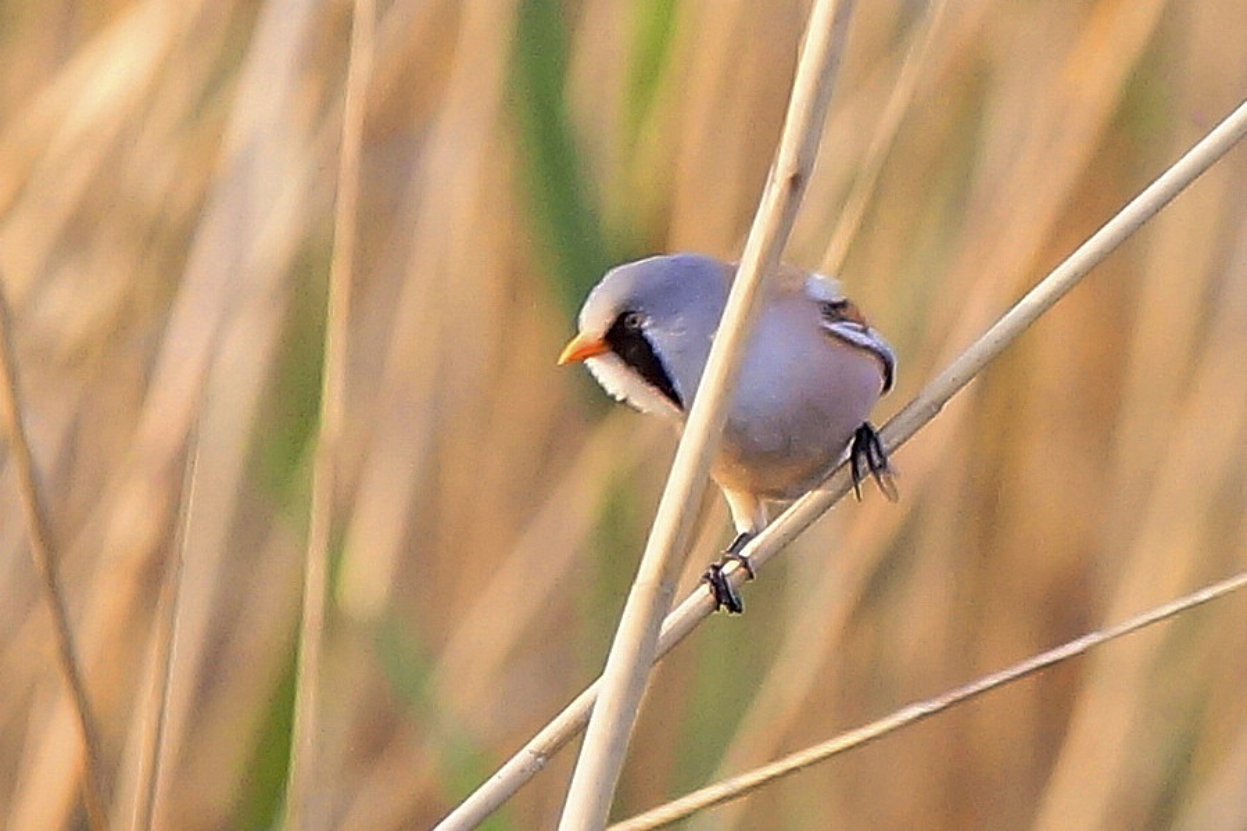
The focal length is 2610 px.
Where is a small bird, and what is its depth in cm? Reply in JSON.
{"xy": [773, 382], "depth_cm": 54.5}
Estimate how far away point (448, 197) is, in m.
0.628
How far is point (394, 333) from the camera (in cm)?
62.9
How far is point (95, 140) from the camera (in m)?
0.591
